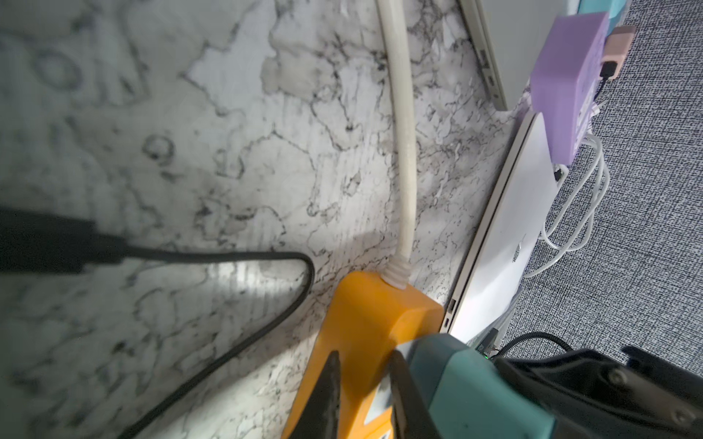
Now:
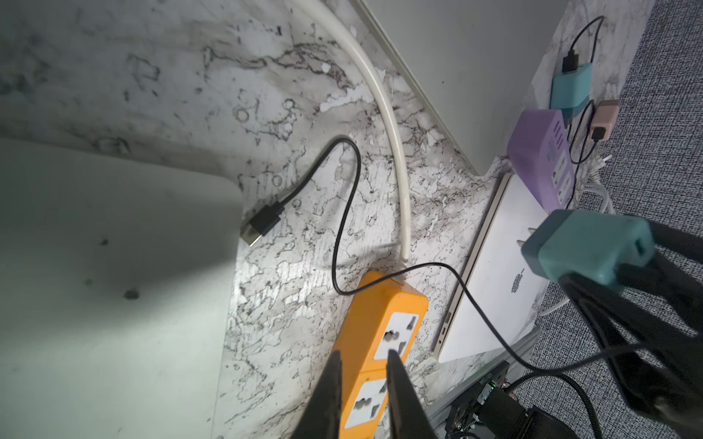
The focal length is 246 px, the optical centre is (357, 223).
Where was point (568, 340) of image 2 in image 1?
[549, 298]
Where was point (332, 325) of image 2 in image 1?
[294, 368]
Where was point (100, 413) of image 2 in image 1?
out of view
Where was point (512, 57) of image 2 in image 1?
out of view
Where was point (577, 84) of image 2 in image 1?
out of view
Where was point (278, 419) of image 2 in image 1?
out of view
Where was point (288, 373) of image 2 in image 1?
out of view
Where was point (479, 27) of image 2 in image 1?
out of view
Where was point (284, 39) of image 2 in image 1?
out of view
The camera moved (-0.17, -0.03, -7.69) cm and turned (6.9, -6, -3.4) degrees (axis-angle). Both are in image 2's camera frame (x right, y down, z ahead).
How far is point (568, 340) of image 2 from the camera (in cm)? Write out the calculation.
Match in image 1: (549, 298)
Lens distortion: small, but non-square pixels can throw off triangulation
Depth ≈ 58.2 cm
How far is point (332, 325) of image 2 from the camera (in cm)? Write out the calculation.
Match in image 1: (294, 368)
Lens distortion: small, but non-square pixels can throw off triangulation
Depth ≈ 17.4 cm
